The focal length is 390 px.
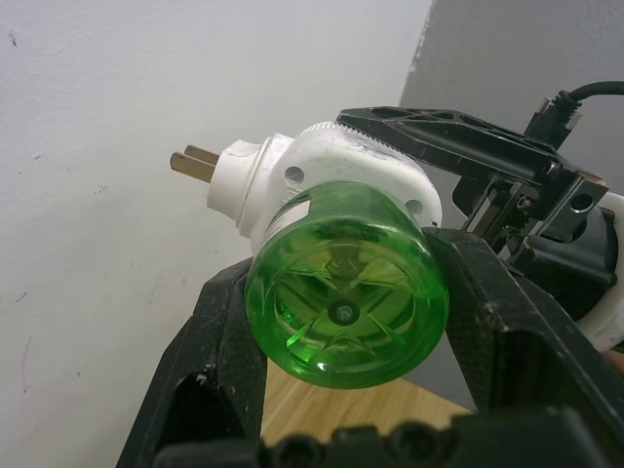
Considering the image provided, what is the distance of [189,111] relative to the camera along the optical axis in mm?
259

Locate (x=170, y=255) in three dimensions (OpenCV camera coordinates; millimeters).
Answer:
(-113, 20, 300)

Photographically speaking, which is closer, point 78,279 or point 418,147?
point 418,147

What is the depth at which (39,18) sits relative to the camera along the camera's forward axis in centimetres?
15.9

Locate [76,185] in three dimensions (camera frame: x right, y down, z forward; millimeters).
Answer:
(-129, -25, 206)

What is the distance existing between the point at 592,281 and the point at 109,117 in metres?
0.234

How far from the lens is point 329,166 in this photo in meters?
0.112

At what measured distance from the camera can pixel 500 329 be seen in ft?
0.202

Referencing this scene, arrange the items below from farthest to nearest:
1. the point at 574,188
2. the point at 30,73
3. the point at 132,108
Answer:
the point at 132,108, the point at 30,73, the point at 574,188

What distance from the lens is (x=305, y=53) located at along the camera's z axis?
36.6cm

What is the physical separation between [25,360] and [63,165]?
11.9cm

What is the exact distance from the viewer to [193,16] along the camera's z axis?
230mm

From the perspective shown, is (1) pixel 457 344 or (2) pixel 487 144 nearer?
(1) pixel 457 344

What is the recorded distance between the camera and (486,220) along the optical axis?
0.141m

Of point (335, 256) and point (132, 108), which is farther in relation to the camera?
point (132, 108)

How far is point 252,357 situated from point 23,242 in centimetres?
17.4

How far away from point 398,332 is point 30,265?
8.00 inches

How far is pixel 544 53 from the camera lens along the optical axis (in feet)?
1.718

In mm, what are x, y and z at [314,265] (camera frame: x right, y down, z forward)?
(0, 7, 81)

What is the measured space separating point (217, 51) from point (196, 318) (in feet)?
0.777

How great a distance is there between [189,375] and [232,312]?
1.7 cm

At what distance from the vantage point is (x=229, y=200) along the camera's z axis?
127mm

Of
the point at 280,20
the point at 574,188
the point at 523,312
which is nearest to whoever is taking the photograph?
the point at 523,312
